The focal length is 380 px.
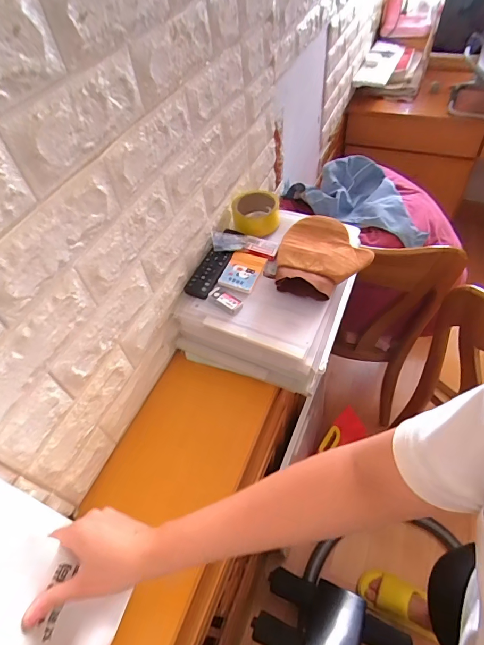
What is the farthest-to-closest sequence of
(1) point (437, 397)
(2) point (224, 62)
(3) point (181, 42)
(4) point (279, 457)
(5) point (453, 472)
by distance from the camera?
1. (1) point (437, 397)
2. (4) point (279, 457)
3. (2) point (224, 62)
4. (3) point (181, 42)
5. (5) point (453, 472)

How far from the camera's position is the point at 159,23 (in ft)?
1.535

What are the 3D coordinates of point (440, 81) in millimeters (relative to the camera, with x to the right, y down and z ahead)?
(789, -960, 1523)

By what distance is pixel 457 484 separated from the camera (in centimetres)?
29.2

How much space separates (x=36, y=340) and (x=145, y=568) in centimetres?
25.7

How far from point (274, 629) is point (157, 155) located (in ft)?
3.691

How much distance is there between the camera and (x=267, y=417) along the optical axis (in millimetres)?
785

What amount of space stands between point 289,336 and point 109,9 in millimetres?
452

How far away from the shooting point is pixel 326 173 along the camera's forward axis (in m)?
0.961

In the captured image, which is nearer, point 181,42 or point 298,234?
point 181,42

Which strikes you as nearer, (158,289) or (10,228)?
(10,228)

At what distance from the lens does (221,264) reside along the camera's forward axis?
2.278 feet

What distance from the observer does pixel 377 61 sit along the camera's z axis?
1547mm

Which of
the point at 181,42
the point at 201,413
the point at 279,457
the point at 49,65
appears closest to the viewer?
the point at 49,65

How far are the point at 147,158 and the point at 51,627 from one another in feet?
1.755

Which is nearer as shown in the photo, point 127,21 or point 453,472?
point 453,472

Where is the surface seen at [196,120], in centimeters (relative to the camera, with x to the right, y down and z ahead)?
(-7.1, -31.3, 59.4)

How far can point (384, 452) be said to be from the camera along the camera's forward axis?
36.0 cm

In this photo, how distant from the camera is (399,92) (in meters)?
1.509

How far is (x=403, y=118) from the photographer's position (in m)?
1.533

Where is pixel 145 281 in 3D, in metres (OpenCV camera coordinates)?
(-0.143, -0.061, 0.570)

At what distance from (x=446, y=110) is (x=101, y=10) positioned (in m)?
1.571

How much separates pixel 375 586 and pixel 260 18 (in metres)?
1.466
